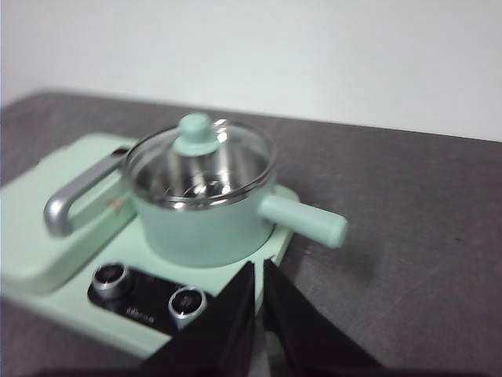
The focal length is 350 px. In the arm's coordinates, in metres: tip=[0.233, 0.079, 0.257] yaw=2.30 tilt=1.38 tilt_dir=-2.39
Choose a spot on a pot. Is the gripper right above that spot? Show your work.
Pot: pixel (199, 177)
Spot straight below the gripper: below the picture
Gap right in the picture ~ -0.082 m
Gap up in the picture ~ 0.279 m
Picture right, in the arm's axes = (cos(yaw), sin(yaw)) = (cos(2.30), sin(2.30)) = (-0.666, 0.746)
Picture up, in the arm's axes = (-sin(yaw), cos(yaw)) = (-0.746, -0.666)
Move = gap right * picture right + gap up * picture up = -0.082 * (-0.666, 0.746) + 0.279 * (-0.746, -0.666) = (-0.154, -0.247) m
Target = tip + move = (0.233, 0.079) + (-0.154, -0.247) = (0.079, -0.168) m
Distance to move = sqrt((-0.154)**2 + (-0.247)**2) = 0.291 m
Lined up (within 0.02 m)? 0.291 >= 0.02, so no
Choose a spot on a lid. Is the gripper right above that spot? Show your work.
Lid: pixel (178, 164)
Spot straight below the gripper: below the picture
Gap right in the picture ~ -0.104 m
Gap up in the picture ~ 0.281 m
Picture right, in the arm's axes = (cos(yaw), sin(yaw)) = (cos(2.30), sin(2.30)) = (-0.666, 0.746)
Picture up, in the arm's axes = (-sin(yaw), cos(yaw)) = (-0.746, -0.666)
Move = gap right * picture right + gap up * picture up = -0.104 * (-0.666, 0.746) + 0.281 * (-0.746, -0.666) = (-0.140, -0.265) m
Target = tip + move = (0.233, 0.079) + (-0.140, -0.265) = (0.093, -0.186) m
Distance to move = sqrt((-0.140)**2 + (-0.265)**2) = 0.300 m
Lined up (within 0.02 m)? 0.300 >= 0.02, so no
